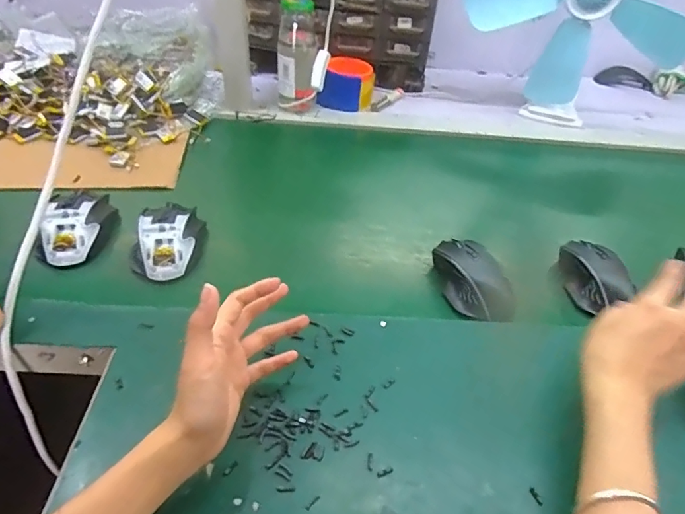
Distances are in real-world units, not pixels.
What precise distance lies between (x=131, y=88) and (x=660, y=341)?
74.8 centimetres

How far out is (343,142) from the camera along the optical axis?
853 millimetres

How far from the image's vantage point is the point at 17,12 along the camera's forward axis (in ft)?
2.810

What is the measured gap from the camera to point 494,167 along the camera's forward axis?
87.0 centimetres

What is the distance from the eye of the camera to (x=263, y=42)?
855mm

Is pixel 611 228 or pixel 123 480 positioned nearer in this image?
pixel 123 480

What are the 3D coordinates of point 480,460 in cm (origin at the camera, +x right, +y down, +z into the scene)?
(11.4, 16.7, 39.3)

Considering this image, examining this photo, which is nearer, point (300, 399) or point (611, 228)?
point (300, 399)

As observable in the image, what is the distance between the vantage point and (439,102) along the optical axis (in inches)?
33.96

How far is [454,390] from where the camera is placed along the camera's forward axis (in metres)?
0.435

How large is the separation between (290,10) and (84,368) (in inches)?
21.60

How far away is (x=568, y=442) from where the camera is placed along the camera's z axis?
40.8 centimetres

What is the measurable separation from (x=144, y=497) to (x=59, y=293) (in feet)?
0.952

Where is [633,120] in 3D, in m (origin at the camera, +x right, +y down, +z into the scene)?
(0.546, -0.256, 0.883)

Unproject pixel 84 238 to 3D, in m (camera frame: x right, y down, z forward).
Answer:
(-0.286, -0.020, 0.553)

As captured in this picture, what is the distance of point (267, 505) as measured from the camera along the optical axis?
1.221 ft

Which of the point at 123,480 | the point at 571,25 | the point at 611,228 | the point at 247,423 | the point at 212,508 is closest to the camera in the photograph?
the point at 123,480

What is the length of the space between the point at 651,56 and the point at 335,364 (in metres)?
0.701

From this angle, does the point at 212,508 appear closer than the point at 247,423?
Yes

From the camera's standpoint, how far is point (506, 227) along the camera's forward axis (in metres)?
0.898

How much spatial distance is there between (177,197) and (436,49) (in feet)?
2.095

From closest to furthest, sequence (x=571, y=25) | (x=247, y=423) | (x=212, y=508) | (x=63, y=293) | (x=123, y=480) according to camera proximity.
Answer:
(x=123, y=480) < (x=212, y=508) < (x=247, y=423) < (x=63, y=293) < (x=571, y=25)

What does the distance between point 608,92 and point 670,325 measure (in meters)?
0.765
